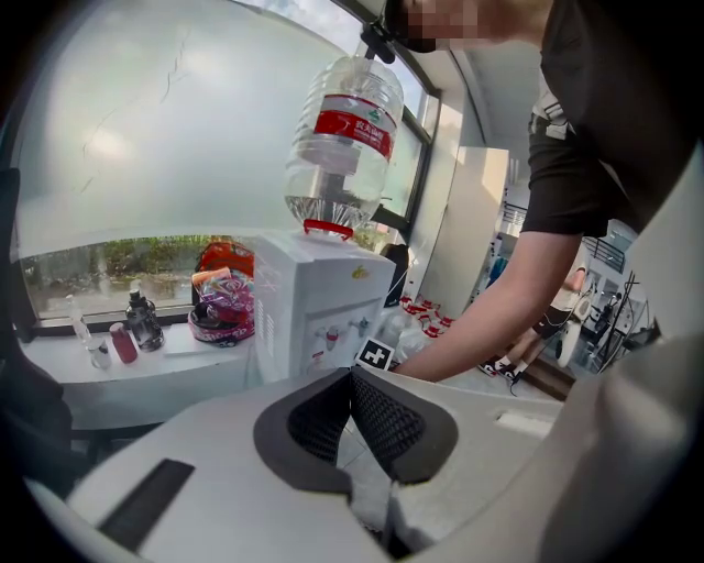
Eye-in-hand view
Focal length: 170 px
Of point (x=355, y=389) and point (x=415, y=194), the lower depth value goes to point (x=355, y=389).
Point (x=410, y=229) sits 1483 mm from the camera.
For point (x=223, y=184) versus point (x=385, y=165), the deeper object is point (x=223, y=184).
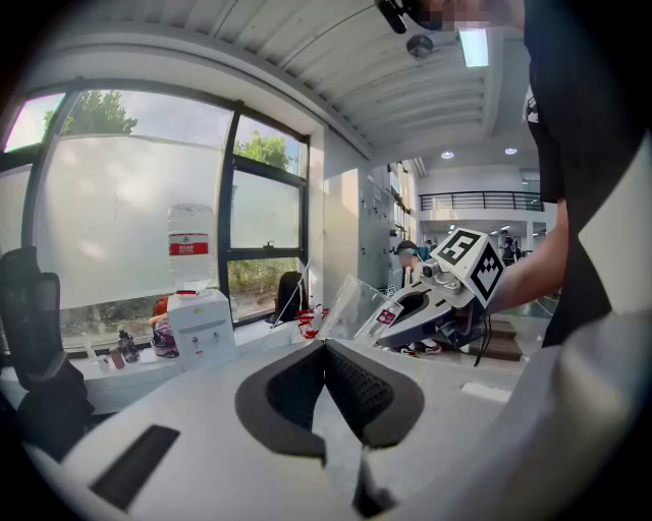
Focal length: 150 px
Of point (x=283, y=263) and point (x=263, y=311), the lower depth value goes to point (x=263, y=311).
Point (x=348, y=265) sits 1443 mm from the camera.
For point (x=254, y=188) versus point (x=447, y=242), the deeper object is point (x=254, y=188).
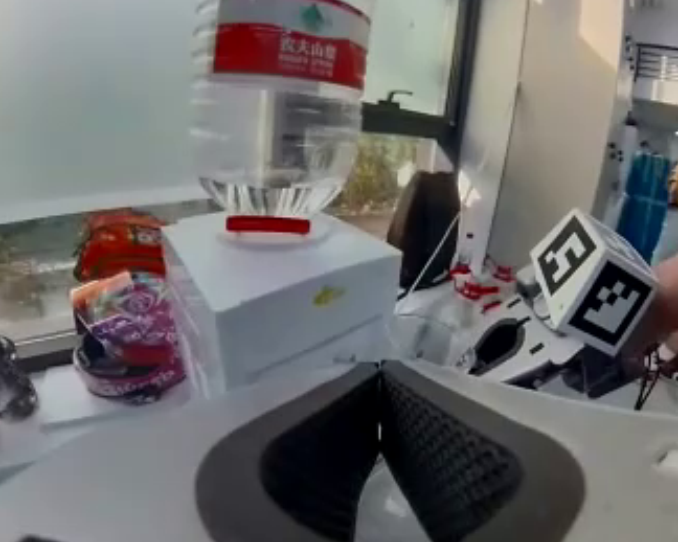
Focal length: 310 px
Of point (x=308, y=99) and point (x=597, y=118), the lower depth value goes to point (x=308, y=99).
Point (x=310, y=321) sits 419 mm from the camera.
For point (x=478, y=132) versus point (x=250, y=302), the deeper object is point (x=478, y=132).
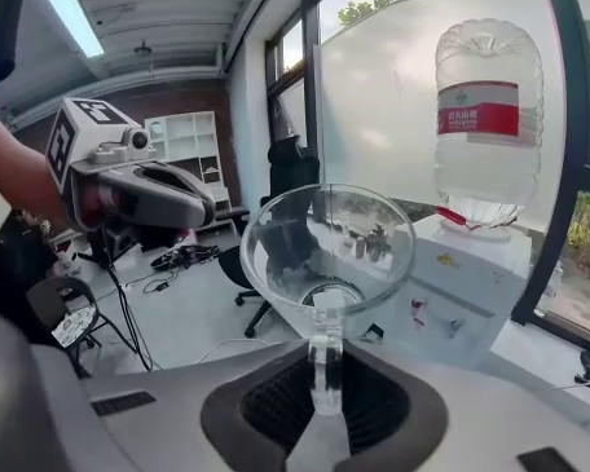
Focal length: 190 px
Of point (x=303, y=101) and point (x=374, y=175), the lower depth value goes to point (x=374, y=175).
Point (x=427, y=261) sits 374 mm from the camera.
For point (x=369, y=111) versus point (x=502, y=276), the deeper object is point (x=369, y=111).
